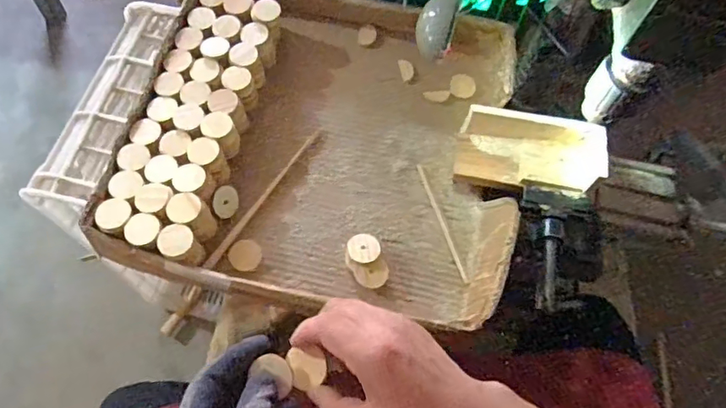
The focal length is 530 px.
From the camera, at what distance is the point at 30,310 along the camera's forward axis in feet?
3.441

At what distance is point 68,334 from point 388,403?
930mm

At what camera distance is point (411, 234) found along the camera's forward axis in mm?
606

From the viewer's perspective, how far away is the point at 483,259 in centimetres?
58.3

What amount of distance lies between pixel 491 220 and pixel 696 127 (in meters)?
0.851

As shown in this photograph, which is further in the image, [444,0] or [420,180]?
[420,180]

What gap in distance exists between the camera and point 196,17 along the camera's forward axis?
2.143 feet

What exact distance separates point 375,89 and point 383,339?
41.0 cm

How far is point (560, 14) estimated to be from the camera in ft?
2.207

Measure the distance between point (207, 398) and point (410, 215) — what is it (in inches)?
12.41

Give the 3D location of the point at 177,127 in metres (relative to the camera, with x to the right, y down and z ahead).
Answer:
(-0.211, -0.086, 0.587)

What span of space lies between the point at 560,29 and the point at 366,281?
1.323 ft

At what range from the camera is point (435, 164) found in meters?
0.644

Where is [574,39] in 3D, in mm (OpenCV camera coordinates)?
(256, -202, 670)

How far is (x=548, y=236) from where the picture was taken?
0.593 m

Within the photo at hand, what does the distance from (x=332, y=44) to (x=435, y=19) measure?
24.1 cm

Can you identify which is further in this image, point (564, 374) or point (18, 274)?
point (18, 274)

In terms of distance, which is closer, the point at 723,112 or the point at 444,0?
the point at 444,0

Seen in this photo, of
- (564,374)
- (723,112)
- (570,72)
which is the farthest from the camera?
(723,112)

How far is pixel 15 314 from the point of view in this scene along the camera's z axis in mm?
1064

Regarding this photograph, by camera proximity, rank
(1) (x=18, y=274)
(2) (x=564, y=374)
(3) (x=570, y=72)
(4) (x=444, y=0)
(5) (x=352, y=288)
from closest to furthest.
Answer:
(4) (x=444, y=0) < (5) (x=352, y=288) < (2) (x=564, y=374) < (3) (x=570, y=72) < (1) (x=18, y=274)

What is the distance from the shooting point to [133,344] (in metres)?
1.098

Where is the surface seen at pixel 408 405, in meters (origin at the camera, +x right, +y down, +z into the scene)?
(0.029, 0.131, 0.359)
